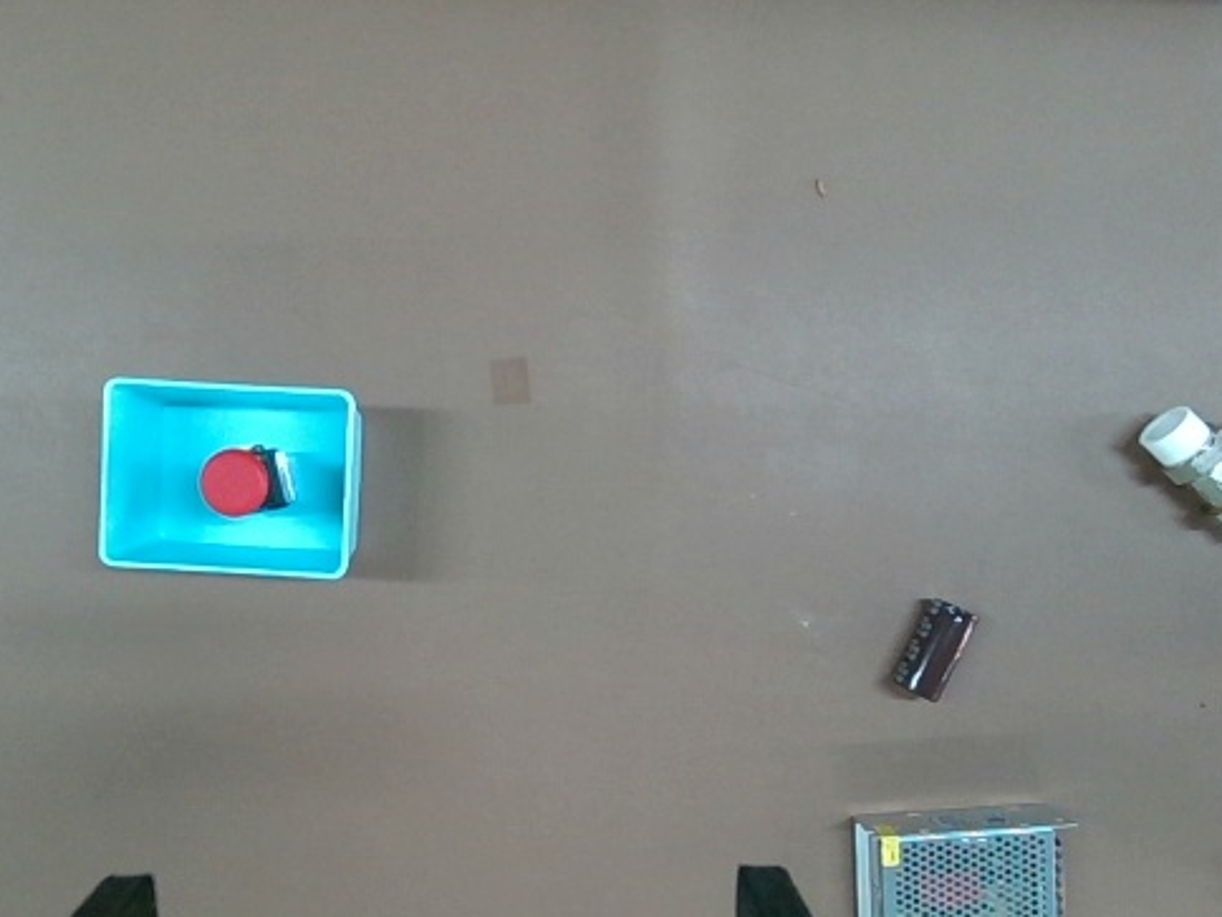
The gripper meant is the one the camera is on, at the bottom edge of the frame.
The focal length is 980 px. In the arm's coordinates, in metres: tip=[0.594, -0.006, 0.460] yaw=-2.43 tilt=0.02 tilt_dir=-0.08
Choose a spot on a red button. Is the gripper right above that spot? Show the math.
Red button: pixel (236, 481)
Going straight down, the gripper lands at: (513, 569)
Error right in the picture ≈ -0.153 m
Error up in the picture ≈ 0.063 m
Picture right, in the arm's axes = (cos(yaw), sin(yaw)) = (cos(-2.43), sin(-2.43)) = (-0.757, -0.653)
Picture up, in the arm's axes = (-sin(yaw), cos(yaw)) = (0.653, -0.757)
Move = error right × picture right + error up × picture up = -0.153 × (-0.757, -0.653) + 0.063 × (0.653, -0.757) = (0.157, 0.052) m
New position = tip + move = (0.594, -0.006) + (0.157, 0.052) = (0.751, 0.046) m
Length of the move = √(0.157² + 0.052²) = 0.165 m
Lined up (within 0.02 m)? 0.165 ≥ 0.02, so no
